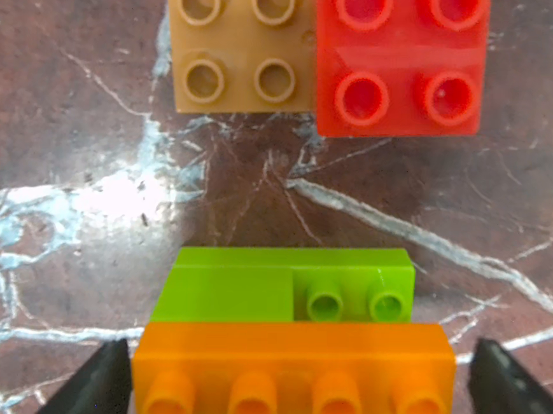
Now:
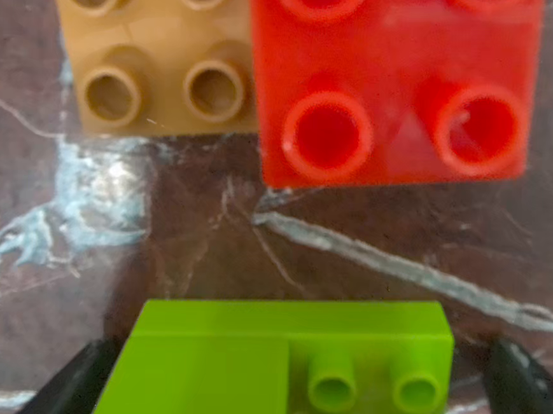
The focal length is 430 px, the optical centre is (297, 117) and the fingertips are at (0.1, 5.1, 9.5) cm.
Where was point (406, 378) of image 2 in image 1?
[379, 295]
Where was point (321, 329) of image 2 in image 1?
[318, 263]
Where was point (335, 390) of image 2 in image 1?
[327, 307]
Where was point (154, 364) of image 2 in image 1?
[192, 284]
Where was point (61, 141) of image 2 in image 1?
[147, 118]
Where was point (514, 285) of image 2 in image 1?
[477, 241]
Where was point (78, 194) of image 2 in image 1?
[155, 160]
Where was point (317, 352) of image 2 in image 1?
[314, 279]
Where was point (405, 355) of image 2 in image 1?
[379, 280]
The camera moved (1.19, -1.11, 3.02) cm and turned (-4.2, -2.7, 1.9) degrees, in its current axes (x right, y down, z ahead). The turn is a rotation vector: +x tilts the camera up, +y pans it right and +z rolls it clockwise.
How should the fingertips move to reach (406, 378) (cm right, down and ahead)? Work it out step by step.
In image 1: (379, 295)
Lens distortion: small
Corrected for the turn = (379, 295) rotated by (4.2, 2.7, -1.9) degrees = (403, 258)
Disparity in y = 258 - 378 = -120 px
Pixels from centre = 258 - 117 = 141 px
Depth = (focal length * move down - pixels from centre * move ahead) / disparity = (430 * (-1.11) - 141 * 3.02) / (-120) = (-477.3 - 425.82) / (-120) = -903.12 / (-120) = 7.5 cm
Right of the camera ~ 1.9 cm
Down from the camera ~ 4.3 cm
Offset = (right, down, depth) - fingertips = (1.9, 4.3, 7.5) - (0.1, 5.1, 9.5) = (1.8, -0.8, -2.0) cm
Would the fingertips close on that exact spot? maybe
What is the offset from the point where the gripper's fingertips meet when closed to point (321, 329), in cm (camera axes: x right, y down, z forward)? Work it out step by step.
In image 1: (318, 263)
Lens distortion: small
Corrected for the turn = (318, 263) rotated by (4.2, 2.7, -1.9) degrees = (342, 228)
Disparity in y = 228 - 329 = -101 px
Pixels from centre = 228 - 117 = 111 px
Depth = (focal length * move down - pixels from centre * move ahead) / disparity = (430 * (-1.11) - 111 * 3.02) / (-101) = (-477.3 - 335.22) / (-101) = -812.52 / (-101) = 8.0 cm
Right of the camera ~ 0.5 cm
Down from the camera ~ 3.7 cm
Offset = (right, down, depth) - fingertips = (0.5, 3.7, 8.0) - (0.1, 5.1, 9.5) = (0.4, -1.4, -1.5) cm
Would the fingertips close on that exact spot? no
